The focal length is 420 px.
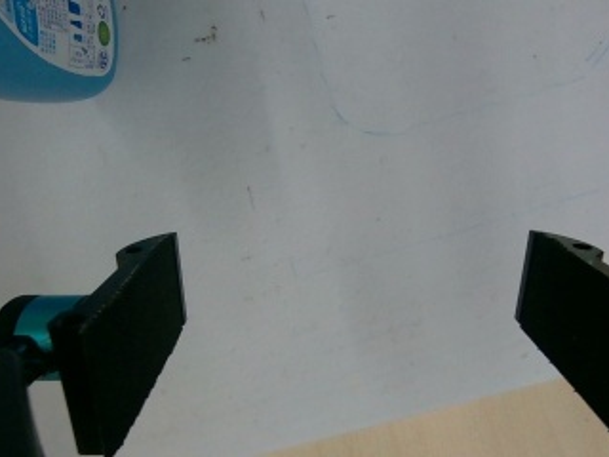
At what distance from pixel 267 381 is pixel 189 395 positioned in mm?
55

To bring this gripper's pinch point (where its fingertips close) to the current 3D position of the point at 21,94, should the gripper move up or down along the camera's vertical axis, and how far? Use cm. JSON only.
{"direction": "up", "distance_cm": 5.9}

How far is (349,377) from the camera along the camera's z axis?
28.5 centimetres

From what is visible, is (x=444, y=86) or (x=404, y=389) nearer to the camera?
(x=444, y=86)

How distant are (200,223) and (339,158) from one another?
97mm

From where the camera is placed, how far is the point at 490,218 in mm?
266

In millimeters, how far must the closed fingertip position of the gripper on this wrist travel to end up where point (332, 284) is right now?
163

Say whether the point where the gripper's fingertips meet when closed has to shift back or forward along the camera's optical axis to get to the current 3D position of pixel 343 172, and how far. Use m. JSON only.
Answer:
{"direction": "forward", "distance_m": 0.146}

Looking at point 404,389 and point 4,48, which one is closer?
point 4,48

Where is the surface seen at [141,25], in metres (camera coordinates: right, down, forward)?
(-0.095, -0.119, 0.241)

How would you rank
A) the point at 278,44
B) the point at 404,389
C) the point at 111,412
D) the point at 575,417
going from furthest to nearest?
the point at 575,417, the point at 404,389, the point at 278,44, the point at 111,412

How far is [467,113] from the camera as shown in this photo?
0.830 ft

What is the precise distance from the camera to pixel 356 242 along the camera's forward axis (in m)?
0.27

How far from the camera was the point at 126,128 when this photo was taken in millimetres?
252

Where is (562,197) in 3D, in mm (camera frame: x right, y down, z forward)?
(166, -20, 264)

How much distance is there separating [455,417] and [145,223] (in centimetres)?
26.1

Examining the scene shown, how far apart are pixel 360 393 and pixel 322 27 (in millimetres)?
239

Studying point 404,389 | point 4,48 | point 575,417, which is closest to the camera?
point 4,48

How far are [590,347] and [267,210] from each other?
0.20 meters

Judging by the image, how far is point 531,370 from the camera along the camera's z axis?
286 mm

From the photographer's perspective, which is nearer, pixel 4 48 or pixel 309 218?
pixel 4 48

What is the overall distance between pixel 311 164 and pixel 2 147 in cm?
19.0

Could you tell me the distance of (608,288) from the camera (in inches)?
2.86

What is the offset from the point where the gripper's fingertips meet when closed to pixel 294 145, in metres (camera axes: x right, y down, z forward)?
(-0.016, -0.057, 0.143)

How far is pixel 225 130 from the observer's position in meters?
0.25

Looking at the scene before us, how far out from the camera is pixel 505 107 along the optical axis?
0.25 m

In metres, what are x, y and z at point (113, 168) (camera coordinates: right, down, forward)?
(-0.119, -0.037, 0.256)
